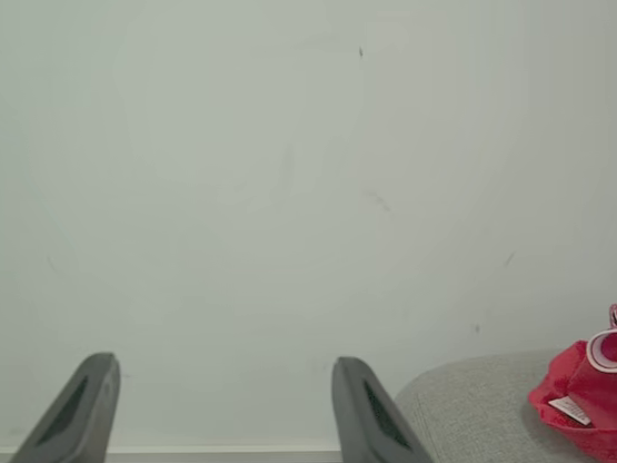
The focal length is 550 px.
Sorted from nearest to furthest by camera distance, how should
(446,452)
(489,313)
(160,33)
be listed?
(446,452)
(160,33)
(489,313)

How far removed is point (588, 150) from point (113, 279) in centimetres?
58.6

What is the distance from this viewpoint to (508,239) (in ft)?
2.27

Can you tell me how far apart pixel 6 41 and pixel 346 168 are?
41.8 centimetres

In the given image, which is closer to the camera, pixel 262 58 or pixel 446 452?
pixel 446 452

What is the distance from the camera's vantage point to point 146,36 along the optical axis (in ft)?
2.06

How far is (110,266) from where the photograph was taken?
0.69m

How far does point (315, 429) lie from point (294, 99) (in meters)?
0.44

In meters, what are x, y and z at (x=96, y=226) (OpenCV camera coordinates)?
(-0.274, -0.009, 0.675)

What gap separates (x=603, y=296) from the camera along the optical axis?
0.71 metres

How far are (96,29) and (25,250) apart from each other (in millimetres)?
287

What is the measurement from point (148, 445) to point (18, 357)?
9.20 inches

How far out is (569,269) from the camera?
70.4 centimetres

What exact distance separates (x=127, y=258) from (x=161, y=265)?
0.05 m

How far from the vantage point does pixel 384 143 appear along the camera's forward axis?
662 mm

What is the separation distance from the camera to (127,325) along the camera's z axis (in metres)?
0.71

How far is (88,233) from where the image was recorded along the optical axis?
67.7 cm

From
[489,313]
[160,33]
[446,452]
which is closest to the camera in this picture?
[446,452]

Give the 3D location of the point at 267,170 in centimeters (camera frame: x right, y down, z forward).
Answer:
(-5.2, -7.1, 66.5)

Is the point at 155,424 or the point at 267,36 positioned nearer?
the point at 267,36

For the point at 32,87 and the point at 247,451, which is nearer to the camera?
the point at 32,87

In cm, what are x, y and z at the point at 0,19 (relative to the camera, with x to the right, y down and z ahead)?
(-35.0, -24.2, 61.7)

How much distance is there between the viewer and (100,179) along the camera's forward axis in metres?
0.66
